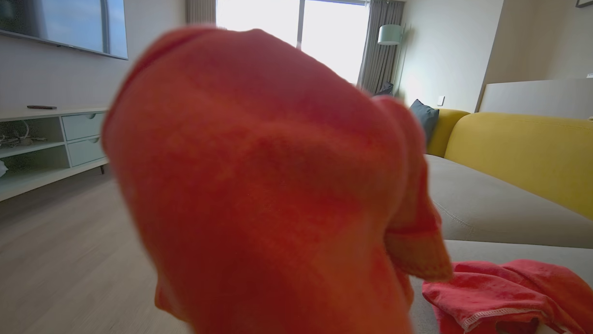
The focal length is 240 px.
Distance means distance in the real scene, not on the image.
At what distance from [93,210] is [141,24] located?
72.86 inches

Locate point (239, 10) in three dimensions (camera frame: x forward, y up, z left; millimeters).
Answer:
(3266, 2164, 782)

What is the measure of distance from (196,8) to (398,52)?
2637 millimetres

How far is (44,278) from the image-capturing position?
762mm

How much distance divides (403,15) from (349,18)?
689mm

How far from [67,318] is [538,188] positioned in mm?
1669

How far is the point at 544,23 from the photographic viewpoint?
150.7 cm

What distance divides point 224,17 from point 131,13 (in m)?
1.508

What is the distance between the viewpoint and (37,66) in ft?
4.268

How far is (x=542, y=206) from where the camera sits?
2.427ft

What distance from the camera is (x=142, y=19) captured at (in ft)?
7.140

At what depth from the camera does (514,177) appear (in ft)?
3.373

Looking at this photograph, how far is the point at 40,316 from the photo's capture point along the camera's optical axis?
62.7 centimetres

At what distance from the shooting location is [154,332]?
62.7cm

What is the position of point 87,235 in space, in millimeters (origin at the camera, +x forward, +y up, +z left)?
(1016, -301, 924)

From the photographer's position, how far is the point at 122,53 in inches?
75.10

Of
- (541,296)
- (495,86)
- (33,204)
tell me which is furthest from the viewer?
(495,86)

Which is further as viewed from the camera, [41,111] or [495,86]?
[495,86]

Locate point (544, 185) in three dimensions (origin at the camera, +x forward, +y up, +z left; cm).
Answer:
(90.0, -7.0, -96.0)

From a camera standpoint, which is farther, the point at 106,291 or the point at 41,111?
the point at 41,111

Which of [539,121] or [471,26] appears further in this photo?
[471,26]

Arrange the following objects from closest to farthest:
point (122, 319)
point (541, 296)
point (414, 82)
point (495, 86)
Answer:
point (541, 296) < point (122, 319) < point (495, 86) < point (414, 82)

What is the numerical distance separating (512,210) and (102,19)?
259.4 centimetres
